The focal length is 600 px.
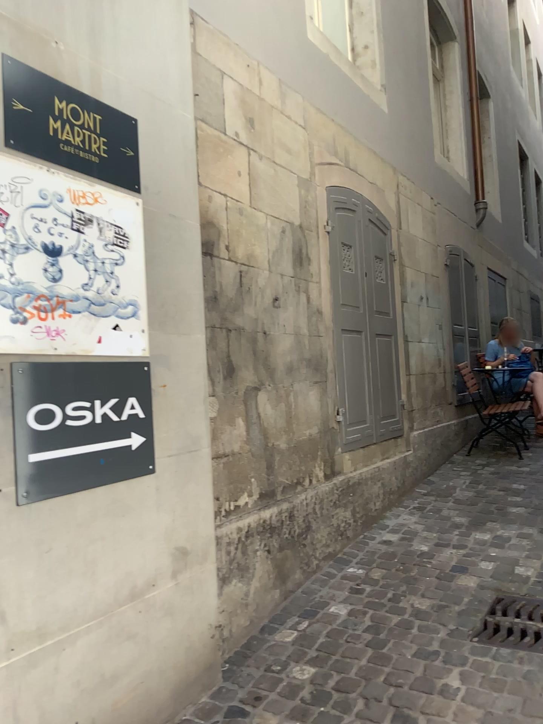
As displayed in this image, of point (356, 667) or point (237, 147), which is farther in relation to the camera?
point (237, 147)

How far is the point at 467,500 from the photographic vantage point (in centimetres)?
427

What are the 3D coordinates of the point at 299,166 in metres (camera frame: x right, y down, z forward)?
(0.16, -1.13, 3.51)

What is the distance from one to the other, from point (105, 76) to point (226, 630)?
2.22m

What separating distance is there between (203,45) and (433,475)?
12.0 ft

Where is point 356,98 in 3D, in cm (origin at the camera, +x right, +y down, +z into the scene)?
(62, -192, 443)

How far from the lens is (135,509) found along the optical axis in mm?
2072

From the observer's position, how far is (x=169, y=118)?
237 centimetres

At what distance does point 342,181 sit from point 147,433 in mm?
2544

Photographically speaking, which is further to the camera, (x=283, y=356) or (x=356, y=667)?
(x=283, y=356)

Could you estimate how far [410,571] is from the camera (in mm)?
3215

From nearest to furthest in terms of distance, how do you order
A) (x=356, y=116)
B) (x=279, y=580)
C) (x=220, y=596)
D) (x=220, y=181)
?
(x=220, y=596) → (x=220, y=181) → (x=279, y=580) → (x=356, y=116)

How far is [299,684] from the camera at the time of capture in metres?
2.31

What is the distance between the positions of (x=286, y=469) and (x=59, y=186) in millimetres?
1857

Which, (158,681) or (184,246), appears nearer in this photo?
(158,681)

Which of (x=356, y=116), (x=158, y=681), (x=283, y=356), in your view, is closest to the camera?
(x=158, y=681)

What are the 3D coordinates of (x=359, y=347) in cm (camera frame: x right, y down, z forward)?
(58, -8, 405)

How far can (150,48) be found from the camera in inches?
90.4

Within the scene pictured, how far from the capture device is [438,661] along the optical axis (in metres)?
2.38

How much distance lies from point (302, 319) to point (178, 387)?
128cm

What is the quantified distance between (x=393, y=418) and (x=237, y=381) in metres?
1.98

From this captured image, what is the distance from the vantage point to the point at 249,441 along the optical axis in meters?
2.89

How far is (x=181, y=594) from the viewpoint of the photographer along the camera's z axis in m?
2.25
